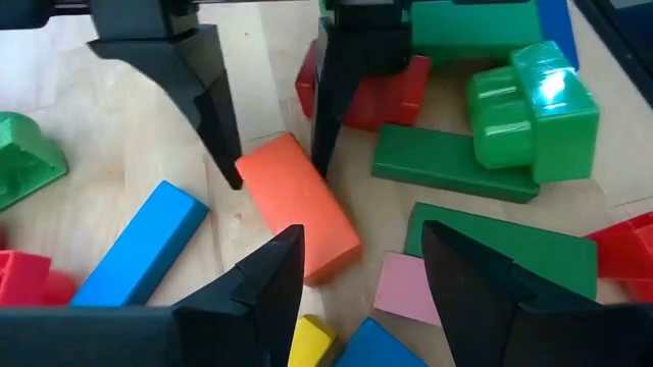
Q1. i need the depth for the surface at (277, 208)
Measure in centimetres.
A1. 13.5 centimetres.

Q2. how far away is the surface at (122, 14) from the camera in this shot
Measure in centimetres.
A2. 10.2 centimetres.

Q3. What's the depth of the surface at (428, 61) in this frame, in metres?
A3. 0.156 metres.

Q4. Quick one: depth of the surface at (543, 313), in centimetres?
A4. 5.3 centimetres.

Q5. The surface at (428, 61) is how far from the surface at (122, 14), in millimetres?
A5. 123 millimetres.

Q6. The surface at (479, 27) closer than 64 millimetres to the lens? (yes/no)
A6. No.

